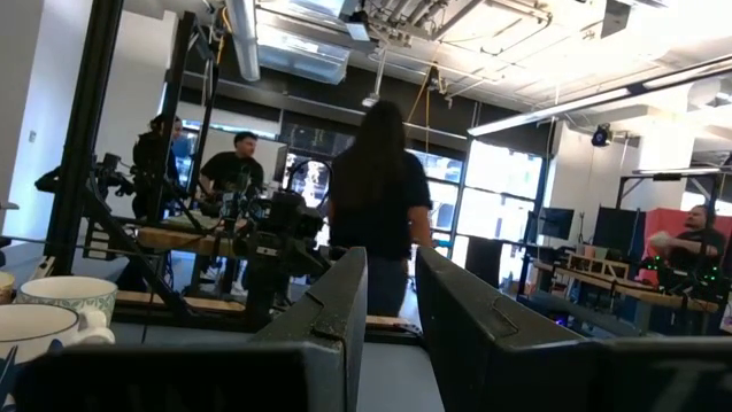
Query: Which is the more faraway one, point (x=657, y=115) or point (x=704, y=106)?
Result: Point (x=657, y=115).
Query: how far between point (x=607, y=175) and point (x=704, y=106)
(Unit: centimetres) No need to be exact.
Result: 131 centimeters.
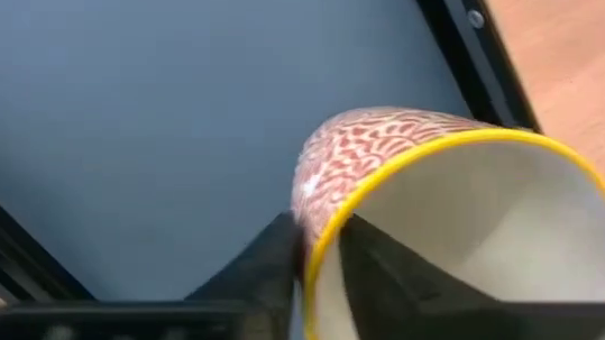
Query: Which is the more faraway one, point (x=250, y=83) or point (x=493, y=159)?
Result: Point (x=250, y=83).
Query: how far between point (x=237, y=163) and point (x=272, y=71)
(Unit: centimetres) No need to be exact.
Result: 5 centimeters.
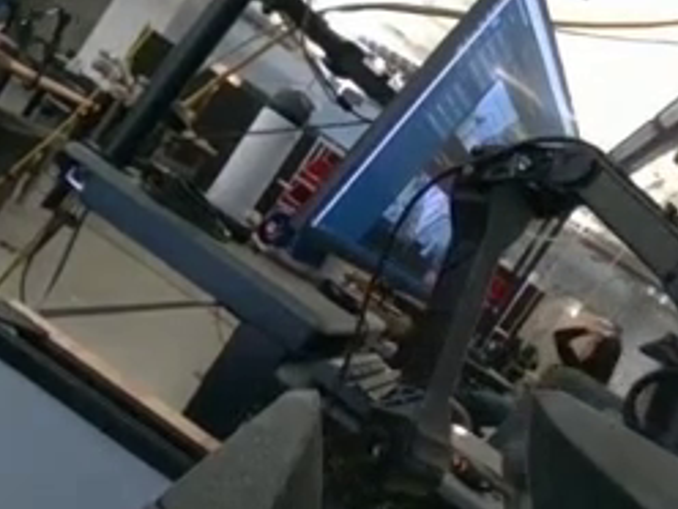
Query: Which is the more faraway one, point (x=635, y=86) or point (x=17, y=441)?
Result: Point (x=635, y=86).
Query: how far between point (x=132, y=209) and point (x=127, y=6)
(Unit: centimetres) No need to be exact.
Result: 384 centimeters.
